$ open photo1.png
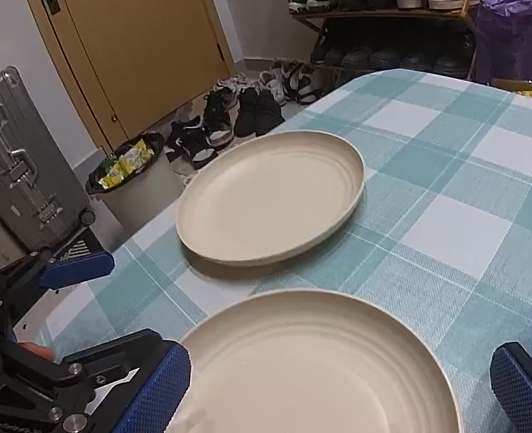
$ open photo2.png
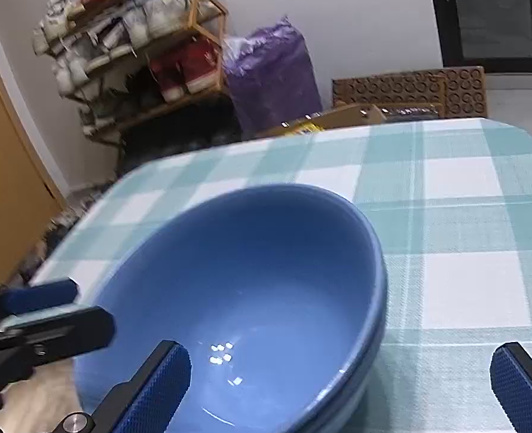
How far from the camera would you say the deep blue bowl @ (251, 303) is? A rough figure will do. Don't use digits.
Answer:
twenty-five centimetres
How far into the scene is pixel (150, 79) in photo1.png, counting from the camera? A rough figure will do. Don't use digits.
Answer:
one hundred eighty-three centimetres
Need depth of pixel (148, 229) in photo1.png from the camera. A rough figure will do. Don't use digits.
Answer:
forty-two centimetres
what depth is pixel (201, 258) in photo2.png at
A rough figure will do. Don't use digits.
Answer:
twenty-five centimetres
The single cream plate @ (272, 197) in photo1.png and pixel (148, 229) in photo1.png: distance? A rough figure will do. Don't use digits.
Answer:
sixteen centimetres
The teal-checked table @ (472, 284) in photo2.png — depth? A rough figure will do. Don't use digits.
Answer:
twenty-three centimetres
